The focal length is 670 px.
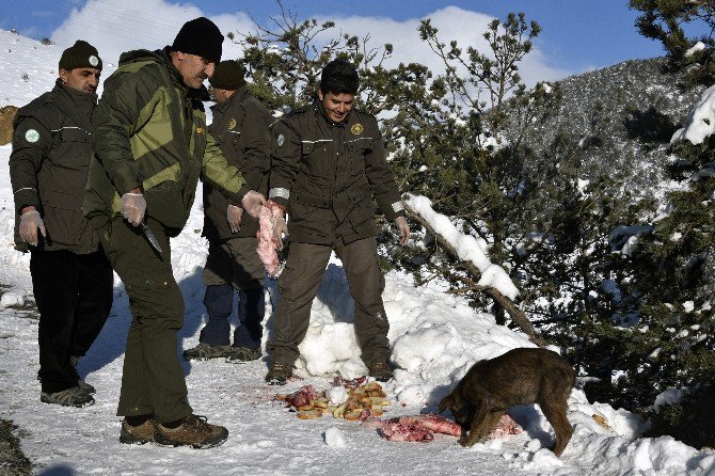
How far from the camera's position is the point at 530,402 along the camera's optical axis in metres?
3.93

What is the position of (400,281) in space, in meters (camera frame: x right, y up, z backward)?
(0.57, -0.57, -8.81)

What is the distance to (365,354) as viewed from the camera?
17.8 ft

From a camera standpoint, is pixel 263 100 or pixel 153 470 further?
pixel 263 100

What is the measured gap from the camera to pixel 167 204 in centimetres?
357

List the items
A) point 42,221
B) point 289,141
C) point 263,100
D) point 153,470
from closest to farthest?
point 153,470 → point 42,221 → point 289,141 → point 263,100

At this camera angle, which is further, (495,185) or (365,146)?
(495,185)

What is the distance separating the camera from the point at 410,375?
5242 millimetres

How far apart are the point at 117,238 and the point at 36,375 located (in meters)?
2.13

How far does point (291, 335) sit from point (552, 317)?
7608 millimetres

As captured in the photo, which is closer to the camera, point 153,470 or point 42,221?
point 153,470

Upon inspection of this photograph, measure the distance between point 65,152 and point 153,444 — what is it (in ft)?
7.06

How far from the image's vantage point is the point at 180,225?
12.1 feet

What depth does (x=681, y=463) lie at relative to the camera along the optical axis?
3240 millimetres

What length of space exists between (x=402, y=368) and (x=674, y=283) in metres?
4.81

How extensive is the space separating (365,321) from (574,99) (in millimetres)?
9239

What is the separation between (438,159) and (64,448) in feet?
24.5

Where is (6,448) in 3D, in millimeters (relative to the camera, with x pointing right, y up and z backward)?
(-1804, -1084, -3467)

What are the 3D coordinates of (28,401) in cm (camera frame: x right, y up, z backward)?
(-215, -107, -439)

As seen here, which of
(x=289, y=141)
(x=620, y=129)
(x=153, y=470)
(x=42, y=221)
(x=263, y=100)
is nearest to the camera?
(x=153, y=470)

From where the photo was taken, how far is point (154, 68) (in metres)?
3.59

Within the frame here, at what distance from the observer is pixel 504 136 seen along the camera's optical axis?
12.1 m

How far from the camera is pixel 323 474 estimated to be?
11.3 feet
